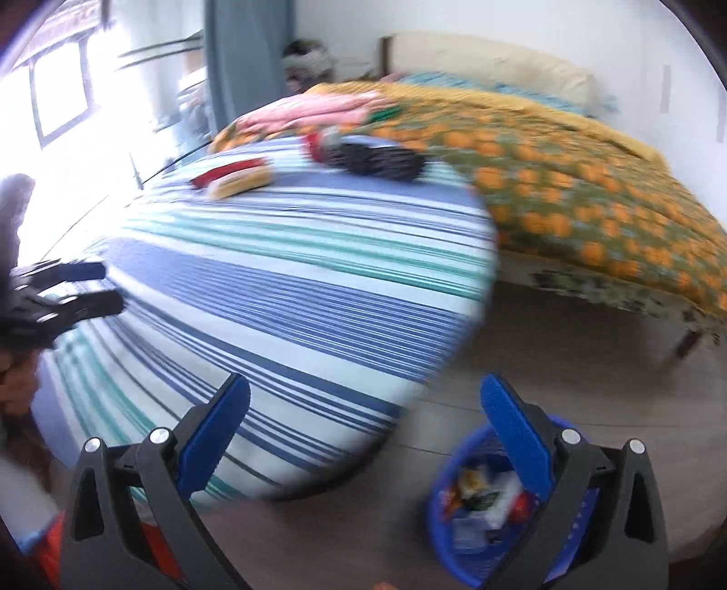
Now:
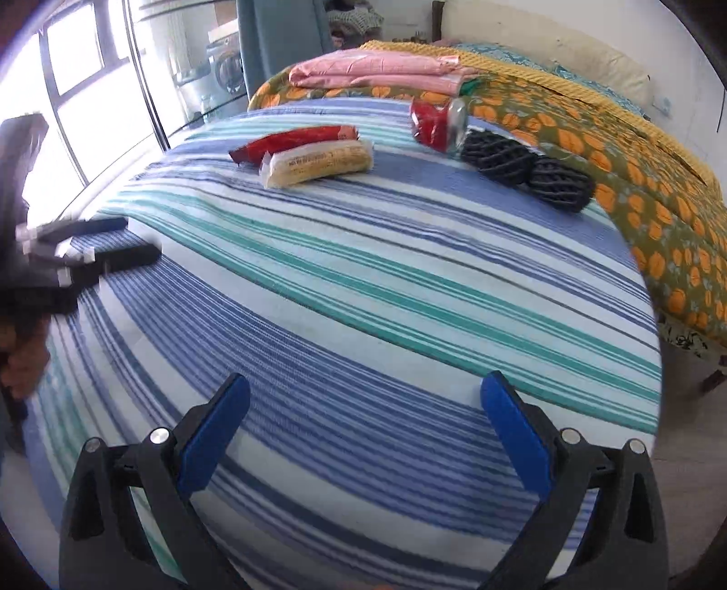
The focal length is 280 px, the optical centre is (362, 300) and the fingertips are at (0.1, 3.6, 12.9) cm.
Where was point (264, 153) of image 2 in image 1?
[210, 180]
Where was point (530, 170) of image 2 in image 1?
[368, 159]
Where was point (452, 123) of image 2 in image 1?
[330, 143]
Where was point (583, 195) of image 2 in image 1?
[412, 166]
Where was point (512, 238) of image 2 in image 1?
[350, 202]
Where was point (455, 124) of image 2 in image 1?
[329, 144]
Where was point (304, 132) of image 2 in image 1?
[235, 164]
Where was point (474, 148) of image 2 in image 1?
[333, 156]
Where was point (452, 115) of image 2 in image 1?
[328, 137]
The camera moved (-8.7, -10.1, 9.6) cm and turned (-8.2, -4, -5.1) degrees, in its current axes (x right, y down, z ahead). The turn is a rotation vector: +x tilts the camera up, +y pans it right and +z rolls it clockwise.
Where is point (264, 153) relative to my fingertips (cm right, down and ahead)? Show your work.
Same point in image 1: (210, 180)
Lens distortion: too large to triangulate
Depth ≈ 22.1 cm
Right of the camera ≈ -9.1 cm
Down from the camera ≈ -13.6 cm
Offset = (right, down, depth) − fingertips = (-9.1, -13.6, 22.1) − (0.1, 3.6, 12.9) = (-9.2, -17.2, 9.2) cm
Would the fingertips close on that exact spot? no
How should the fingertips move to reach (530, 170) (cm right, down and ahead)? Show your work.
Same point in image 1: (368, 159)
Lens distortion: too large to triangulate
Depth ≈ 18.2 cm
Right of the camera ≈ 13.9 cm
Down from the camera ≈ -10.8 cm
Offset = (right, down, depth) − fingertips = (13.9, -10.8, 18.2) − (0.1, 3.6, 12.9) = (13.8, -14.4, 5.3) cm
Would the fingertips close on that exact spot? no
